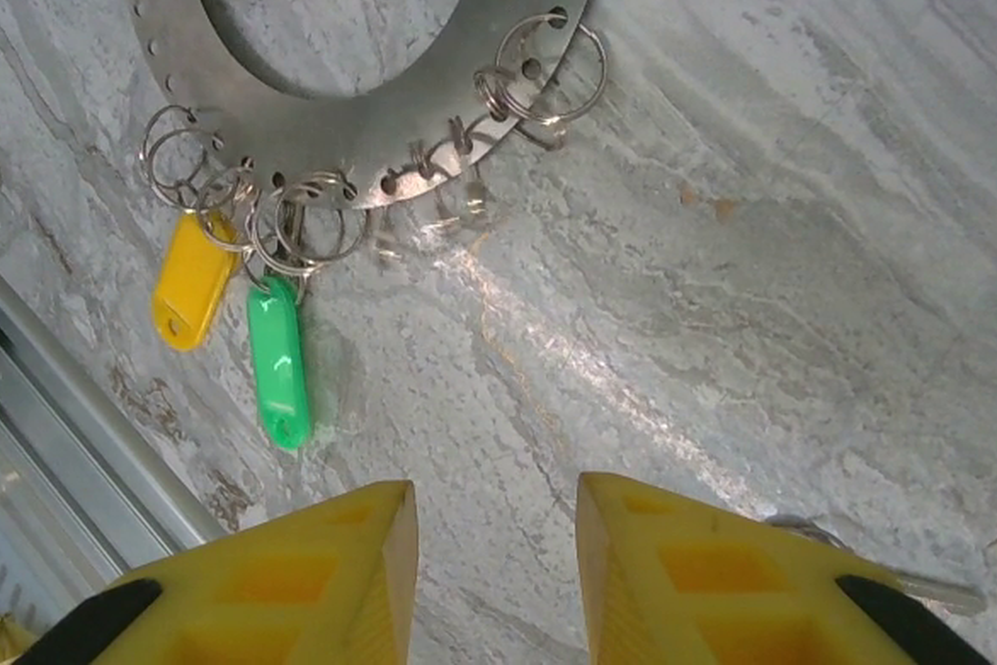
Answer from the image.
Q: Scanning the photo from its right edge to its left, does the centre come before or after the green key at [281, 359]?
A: before
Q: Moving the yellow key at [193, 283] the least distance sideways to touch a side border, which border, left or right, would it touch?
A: left
